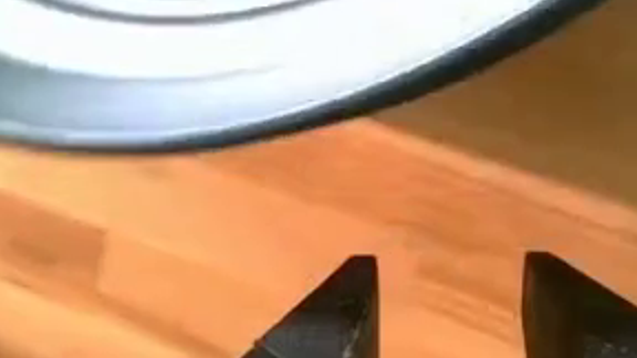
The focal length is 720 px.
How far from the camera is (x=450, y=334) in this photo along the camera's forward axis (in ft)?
0.98

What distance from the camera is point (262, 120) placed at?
3.37 inches

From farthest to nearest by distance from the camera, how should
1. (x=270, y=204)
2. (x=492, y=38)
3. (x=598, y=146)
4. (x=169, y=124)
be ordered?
(x=270, y=204)
(x=598, y=146)
(x=169, y=124)
(x=492, y=38)

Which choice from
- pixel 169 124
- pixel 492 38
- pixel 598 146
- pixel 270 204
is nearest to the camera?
pixel 492 38

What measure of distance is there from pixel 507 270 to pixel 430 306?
3.6 centimetres

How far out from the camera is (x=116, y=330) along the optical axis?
34.7 centimetres

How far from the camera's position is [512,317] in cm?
29.1

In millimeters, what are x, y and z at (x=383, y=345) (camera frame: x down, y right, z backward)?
(72, 29, -310)

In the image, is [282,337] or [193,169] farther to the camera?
[193,169]

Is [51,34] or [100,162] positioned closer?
[51,34]

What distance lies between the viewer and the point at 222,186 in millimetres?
318

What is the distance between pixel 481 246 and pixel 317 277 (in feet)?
0.24

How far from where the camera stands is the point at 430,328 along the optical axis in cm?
30.2

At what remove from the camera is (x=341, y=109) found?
8.1 cm

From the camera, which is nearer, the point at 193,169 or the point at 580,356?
the point at 580,356

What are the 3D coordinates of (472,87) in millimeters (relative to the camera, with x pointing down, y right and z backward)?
(-36, 61, -279)

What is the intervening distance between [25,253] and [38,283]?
0.052ft

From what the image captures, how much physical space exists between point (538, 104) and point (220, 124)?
0.21m

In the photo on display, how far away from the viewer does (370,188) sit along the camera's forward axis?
11.77 inches

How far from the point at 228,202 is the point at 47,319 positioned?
11.3cm

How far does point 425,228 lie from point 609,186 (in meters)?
0.07

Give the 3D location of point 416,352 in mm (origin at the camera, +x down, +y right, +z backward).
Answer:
(74, 43, -306)

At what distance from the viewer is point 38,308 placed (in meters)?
0.36
